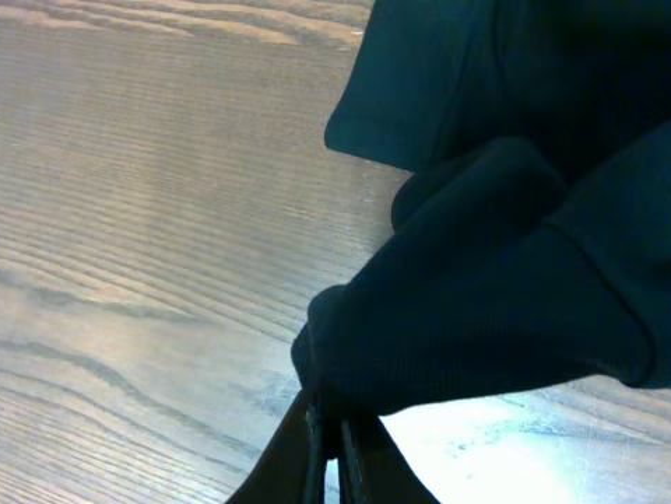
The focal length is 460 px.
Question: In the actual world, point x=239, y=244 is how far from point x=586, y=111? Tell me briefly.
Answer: Around 206mm.

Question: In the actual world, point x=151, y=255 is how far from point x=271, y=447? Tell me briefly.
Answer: Around 264mm.

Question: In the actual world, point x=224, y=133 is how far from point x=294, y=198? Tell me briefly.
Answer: Around 64mm.

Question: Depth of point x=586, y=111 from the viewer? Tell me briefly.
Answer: Depth: 227mm.

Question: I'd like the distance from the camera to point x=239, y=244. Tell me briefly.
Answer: 287mm from the camera.

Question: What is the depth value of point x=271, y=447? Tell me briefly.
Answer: About 67mm.

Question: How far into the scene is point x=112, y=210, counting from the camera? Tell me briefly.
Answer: I'd estimate 313mm.

